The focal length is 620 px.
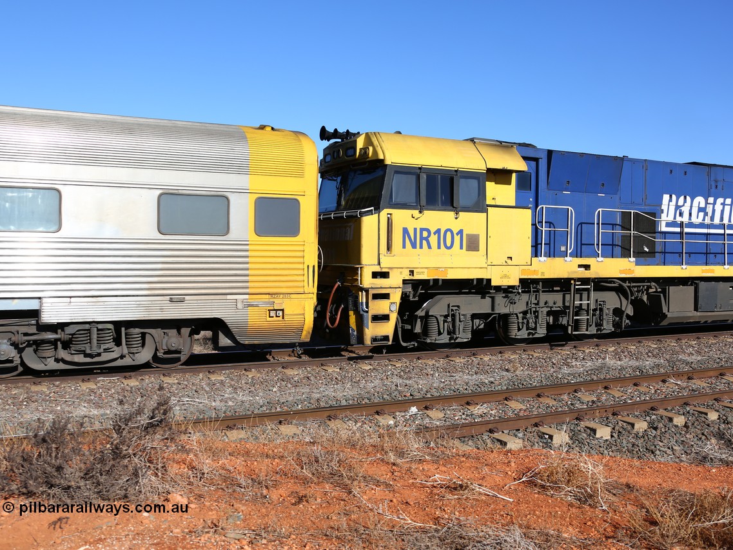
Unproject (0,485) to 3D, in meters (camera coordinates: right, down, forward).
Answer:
(-2.59, 1.49, 4.45)

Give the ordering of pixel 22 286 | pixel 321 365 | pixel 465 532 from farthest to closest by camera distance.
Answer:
pixel 321 365 > pixel 22 286 > pixel 465 532

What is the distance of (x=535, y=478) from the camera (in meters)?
5.05

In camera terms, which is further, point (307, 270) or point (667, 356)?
point (667, 356)

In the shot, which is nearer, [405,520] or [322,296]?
[405,520]

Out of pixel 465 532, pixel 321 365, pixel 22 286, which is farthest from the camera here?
pixel 321 365

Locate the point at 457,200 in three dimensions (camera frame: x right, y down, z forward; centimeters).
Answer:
(151, -125, 1029)

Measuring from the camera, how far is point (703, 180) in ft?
46.0

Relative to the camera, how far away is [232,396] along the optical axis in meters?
8.15

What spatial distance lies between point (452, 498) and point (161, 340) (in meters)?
5.93

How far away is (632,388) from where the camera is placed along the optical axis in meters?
8.65

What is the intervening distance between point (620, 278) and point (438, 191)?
4.96 meters

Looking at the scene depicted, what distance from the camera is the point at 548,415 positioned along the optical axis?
7054 mm

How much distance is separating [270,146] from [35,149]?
3.07m

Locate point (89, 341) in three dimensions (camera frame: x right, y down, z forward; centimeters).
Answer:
(-382, 92, 866)

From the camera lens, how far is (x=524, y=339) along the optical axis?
12.2m

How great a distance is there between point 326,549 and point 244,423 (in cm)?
318

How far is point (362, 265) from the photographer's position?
31.8ft

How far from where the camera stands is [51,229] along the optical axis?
8114 millimetres

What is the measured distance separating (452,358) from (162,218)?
17.1ft

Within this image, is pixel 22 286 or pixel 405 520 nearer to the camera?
pixel 405 520

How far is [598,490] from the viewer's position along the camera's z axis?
15.5ft

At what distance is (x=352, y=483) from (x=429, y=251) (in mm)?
5840
